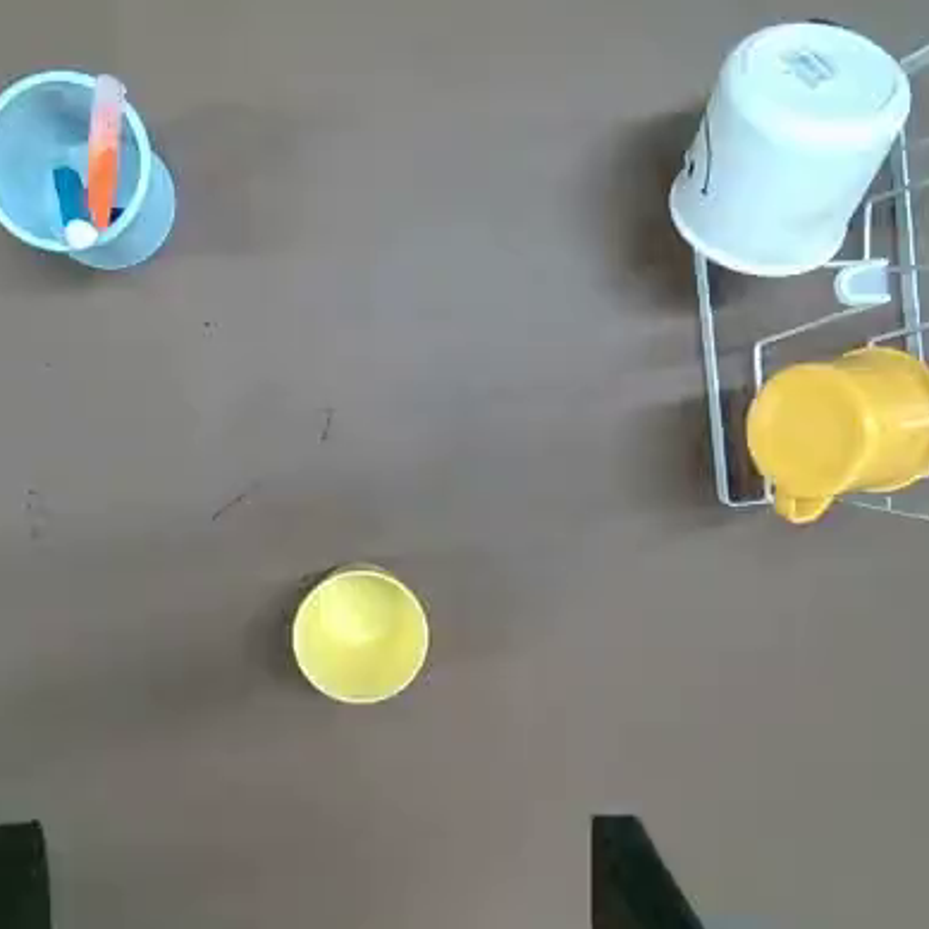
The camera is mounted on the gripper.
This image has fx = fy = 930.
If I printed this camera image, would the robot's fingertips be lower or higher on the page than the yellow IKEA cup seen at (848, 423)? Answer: In the camera image, the robot's fingertips appear lower than the yellow IKEA cup seen at (848, 423).
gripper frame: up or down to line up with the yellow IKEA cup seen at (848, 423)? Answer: Go up.
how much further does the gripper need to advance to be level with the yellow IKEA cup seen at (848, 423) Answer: 283 mm.
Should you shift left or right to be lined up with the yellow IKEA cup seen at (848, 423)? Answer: I'd say right.
